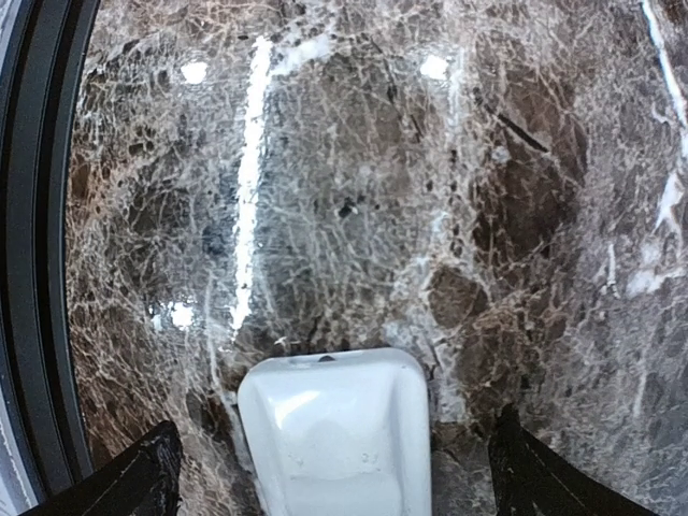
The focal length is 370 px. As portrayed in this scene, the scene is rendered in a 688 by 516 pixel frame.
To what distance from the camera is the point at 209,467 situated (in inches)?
4.27

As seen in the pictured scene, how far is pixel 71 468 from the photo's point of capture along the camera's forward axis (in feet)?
0.389

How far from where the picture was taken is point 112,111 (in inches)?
3.88

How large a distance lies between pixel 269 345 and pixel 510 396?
72mm

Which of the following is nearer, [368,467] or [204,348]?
[368,467]

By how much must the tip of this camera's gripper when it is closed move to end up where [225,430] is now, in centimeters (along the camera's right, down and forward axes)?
(-3.5, 0.3, 1.2)

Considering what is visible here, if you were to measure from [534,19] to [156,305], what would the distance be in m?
0.144

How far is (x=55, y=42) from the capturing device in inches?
3.85

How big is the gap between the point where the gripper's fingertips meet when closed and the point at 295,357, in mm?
28

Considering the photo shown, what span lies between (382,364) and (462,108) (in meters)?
0.069

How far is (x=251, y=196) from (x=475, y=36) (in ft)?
0.257

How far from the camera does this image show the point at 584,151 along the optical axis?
0.282 feet

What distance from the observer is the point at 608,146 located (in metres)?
0.085

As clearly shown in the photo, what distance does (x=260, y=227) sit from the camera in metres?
0.098

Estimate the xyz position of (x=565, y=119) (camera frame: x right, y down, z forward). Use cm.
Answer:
(6.6, -4.0, 8.6)

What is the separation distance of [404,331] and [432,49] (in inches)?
3.06

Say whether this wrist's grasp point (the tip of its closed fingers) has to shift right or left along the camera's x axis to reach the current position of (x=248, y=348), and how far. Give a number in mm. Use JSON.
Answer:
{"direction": "left", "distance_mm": 25}

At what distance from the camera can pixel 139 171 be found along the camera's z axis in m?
0.100

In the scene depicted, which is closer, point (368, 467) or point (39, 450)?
point (368, 467)

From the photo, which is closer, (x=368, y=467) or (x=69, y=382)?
(x=368, y=467)

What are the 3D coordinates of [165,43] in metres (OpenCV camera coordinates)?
(-0.054, -0.068, 0.094)

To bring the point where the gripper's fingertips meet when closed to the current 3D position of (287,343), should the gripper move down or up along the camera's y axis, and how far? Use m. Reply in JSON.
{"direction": "up", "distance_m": 0.028}

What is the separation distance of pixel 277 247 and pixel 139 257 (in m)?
0.045

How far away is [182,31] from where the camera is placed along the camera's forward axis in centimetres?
9.4

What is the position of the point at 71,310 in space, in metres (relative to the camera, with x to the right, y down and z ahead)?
(-0.094, 0.018, 0.108)
